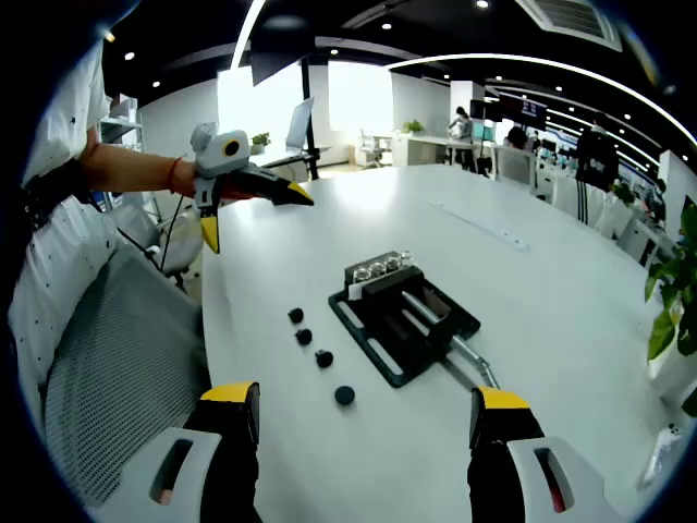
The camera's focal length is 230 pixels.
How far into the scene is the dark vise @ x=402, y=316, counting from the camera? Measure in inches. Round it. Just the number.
10
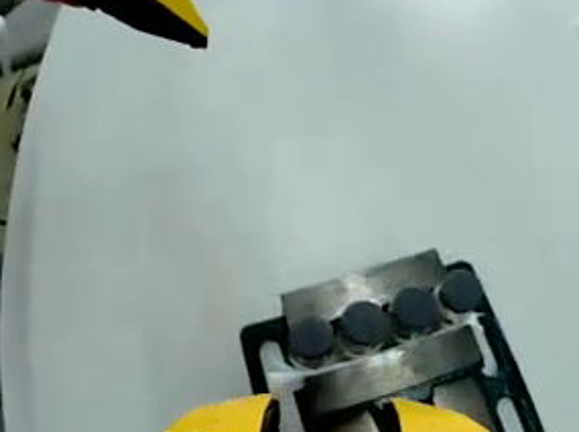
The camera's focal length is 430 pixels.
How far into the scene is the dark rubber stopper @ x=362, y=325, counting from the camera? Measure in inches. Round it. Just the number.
7
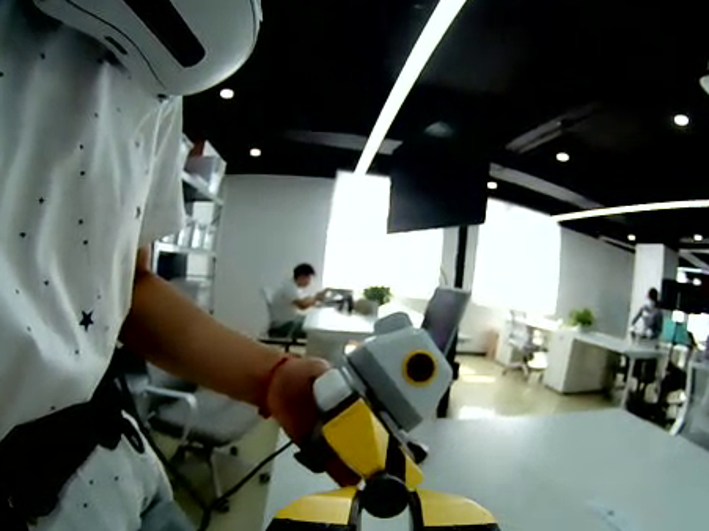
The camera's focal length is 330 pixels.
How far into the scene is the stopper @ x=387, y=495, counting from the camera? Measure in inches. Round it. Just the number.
4
